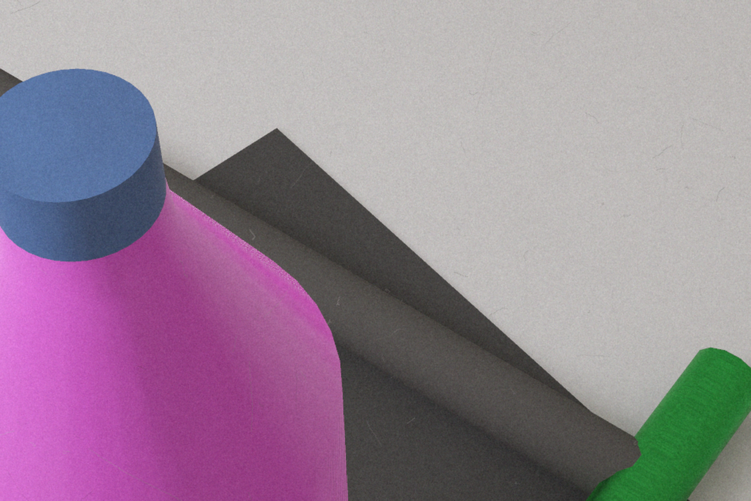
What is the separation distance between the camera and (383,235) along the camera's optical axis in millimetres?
684

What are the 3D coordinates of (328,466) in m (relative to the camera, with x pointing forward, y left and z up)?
(0.356, 0.009, -0.043)

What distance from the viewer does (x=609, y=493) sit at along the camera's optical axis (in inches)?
23.00

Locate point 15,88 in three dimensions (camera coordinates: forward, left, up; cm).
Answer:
(30.7, 6.2, 2.8)

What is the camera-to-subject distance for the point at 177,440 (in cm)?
32.6

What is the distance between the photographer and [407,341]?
62.3 centimetres

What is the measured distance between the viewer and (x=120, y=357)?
317 millimetres

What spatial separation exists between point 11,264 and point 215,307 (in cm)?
3.8

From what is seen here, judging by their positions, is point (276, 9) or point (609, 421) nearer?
point (609, 421)

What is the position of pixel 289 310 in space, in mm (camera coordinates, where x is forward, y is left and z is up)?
(354, 17, -12)

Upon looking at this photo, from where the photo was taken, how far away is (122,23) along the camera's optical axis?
2.487ft

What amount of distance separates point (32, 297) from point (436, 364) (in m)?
0.32

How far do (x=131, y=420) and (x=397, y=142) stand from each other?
40.3 centimetres

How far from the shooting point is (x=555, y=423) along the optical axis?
1.972ft

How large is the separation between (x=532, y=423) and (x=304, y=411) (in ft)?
0.87

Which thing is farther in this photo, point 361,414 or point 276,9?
point 276,9

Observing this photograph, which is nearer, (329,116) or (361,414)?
(361,414)

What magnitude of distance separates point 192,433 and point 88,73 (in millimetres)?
68

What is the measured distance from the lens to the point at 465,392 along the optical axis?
613 mm

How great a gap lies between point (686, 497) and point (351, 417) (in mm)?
120

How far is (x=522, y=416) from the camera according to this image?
1.984 ft
